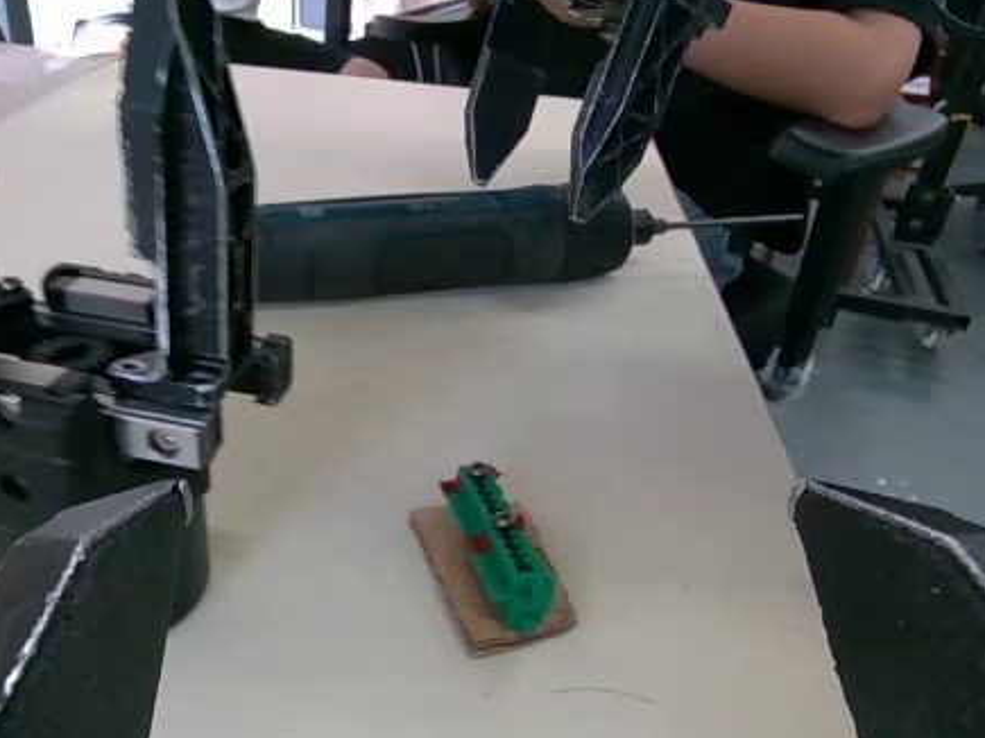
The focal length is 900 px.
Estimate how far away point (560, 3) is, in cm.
33.7
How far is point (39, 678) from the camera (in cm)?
6.6
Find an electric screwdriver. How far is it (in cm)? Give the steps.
Pixel: (361, 247)
Edge pixels: (523, 188), (530, 283)
Apparent size = sqrt((530 - 523)^2 + (283 - 188)^2) = 95 px
Actual size ≈ 3.8 cm
Distance = focal length * actual size / apparent size = 900 * 3.8 / 95 = 36.0 cm
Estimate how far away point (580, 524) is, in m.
0.241
